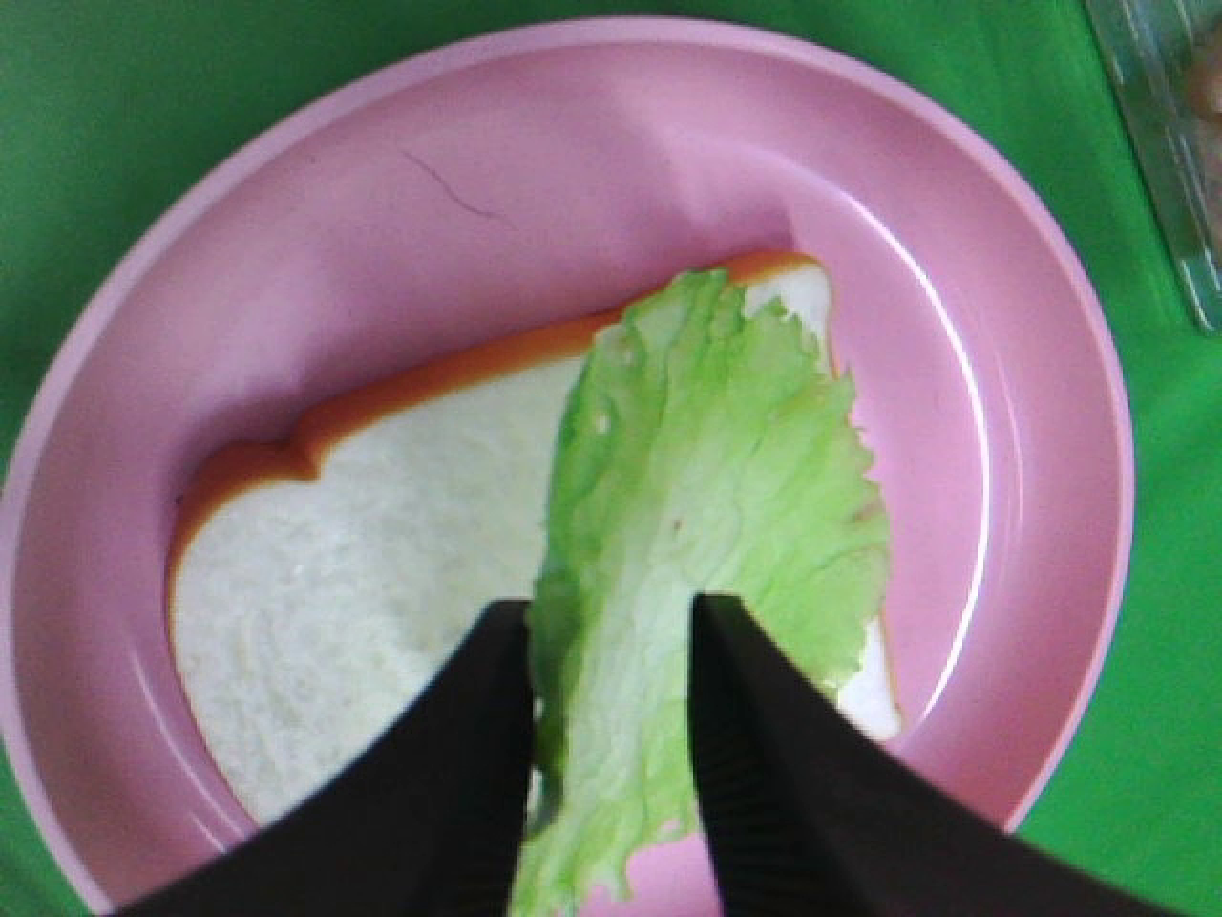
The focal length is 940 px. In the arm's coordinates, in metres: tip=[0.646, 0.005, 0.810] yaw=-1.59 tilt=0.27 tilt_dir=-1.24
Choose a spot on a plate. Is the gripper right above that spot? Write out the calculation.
Plate: pixel (503, 182)
Where the gripper would land: (532, 525)
Gap right in the picture ≈ -0.003 m
Gap up in the picture ≈ 0.058 m
Picture right, in the arm's axes = (cos(yaw), sin(yaw)) = (cos(-1.59), sin(-1.59)) = (-0.019, -1.000)
Picture up, in the arm's axes = (-sin(yaw), cos(yaw)) = (1.000, -0.019)
Move = gap right · picture right + gap up · picture up = -0.003 · (-0.019, -1.000) + 0.058 · (1.000, -0.019) = (0.058, 0.002) m
Goal = tip + move = (0.646, 0.005) + (0.058, 0.002) = (0.704, 0.007) m
Distance to move = √(0.058² + 0.002²) = 0.058 m
Lined up (within 0.02 m)? 0.058 ≥ 0.02, so no
